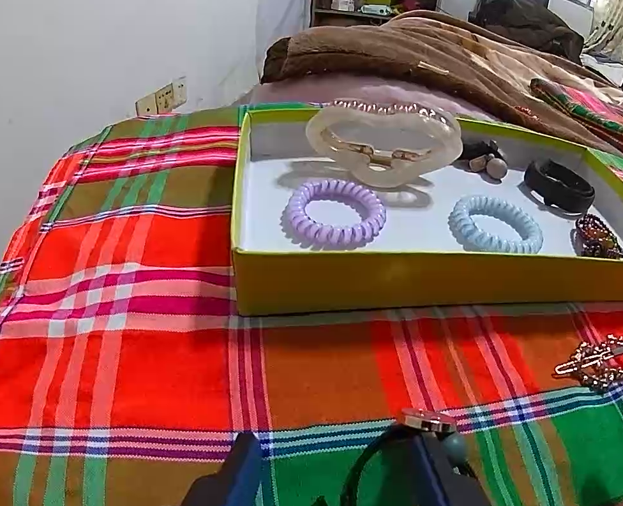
Checking: how far is the surface at (451,372) from my camera right now, in m? A rough figure will do.

0.14

In this picture, how far from the camera is the surface at (348,444), in m? A rough figure will do.

0.12

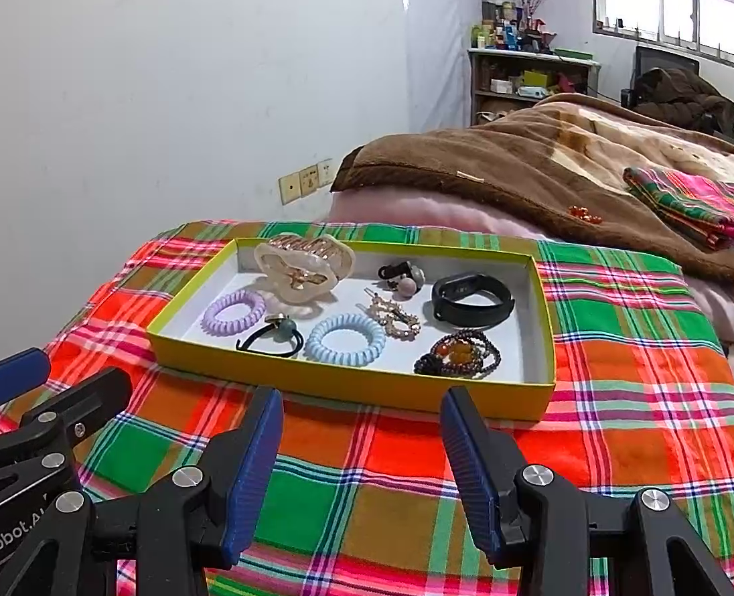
Checking: how far is the surface at (33,482) from my camera right now, in m? A rough figure will do.

0.07

In this picture, how far from the camera is the surface at (375,467), in m? A rough figure will do.

0.21

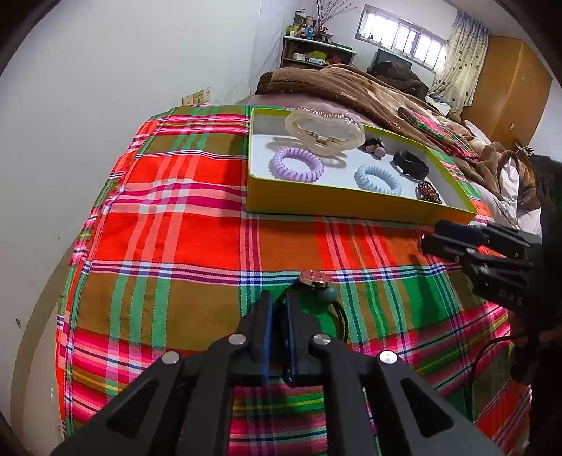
Checking: how far is the surface at (385,87) from my camera right now, in m? A rough figure will do.

1.23

In this picture, how far from the camera is the surface at (234,153), in m? A rough figure will do.

0.21

